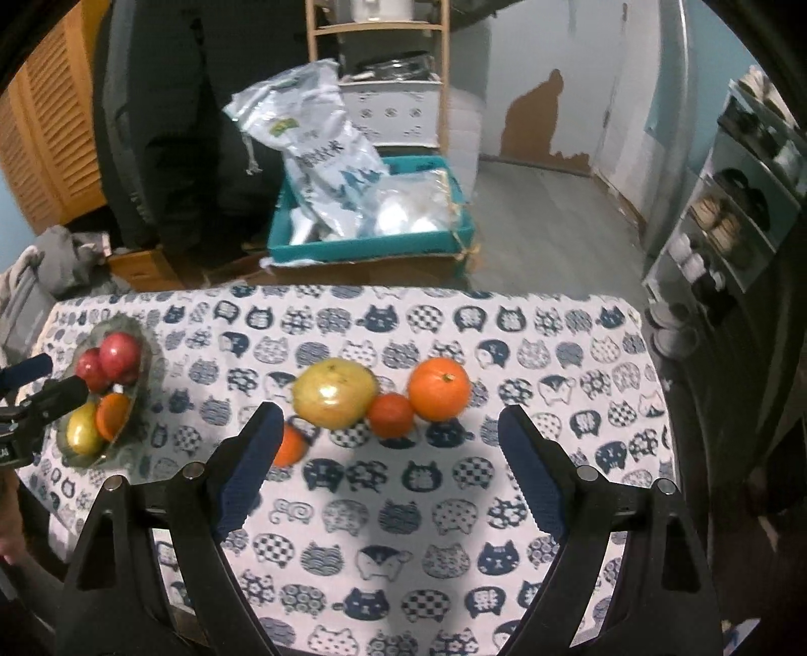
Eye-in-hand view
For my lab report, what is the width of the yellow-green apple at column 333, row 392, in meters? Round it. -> About 0.07 m.
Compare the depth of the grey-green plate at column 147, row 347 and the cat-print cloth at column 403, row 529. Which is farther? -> The grey-green plate is more distant.
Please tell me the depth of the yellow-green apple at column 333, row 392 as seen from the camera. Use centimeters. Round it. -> Around 26 cm.
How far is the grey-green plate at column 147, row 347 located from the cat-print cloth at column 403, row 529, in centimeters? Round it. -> It's about 39 cm.
